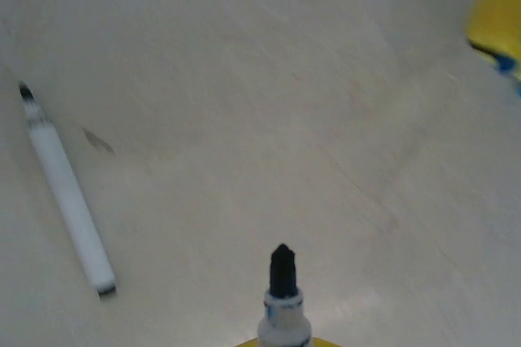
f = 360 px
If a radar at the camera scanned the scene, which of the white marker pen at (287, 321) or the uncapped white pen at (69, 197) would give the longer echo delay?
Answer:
the uncapped white pen
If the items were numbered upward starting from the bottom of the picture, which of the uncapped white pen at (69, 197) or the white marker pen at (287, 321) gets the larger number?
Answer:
the uncapped white pen
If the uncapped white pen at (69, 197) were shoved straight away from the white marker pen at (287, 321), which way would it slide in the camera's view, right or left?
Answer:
left
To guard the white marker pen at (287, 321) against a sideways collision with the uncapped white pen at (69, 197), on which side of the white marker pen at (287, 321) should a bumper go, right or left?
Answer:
left
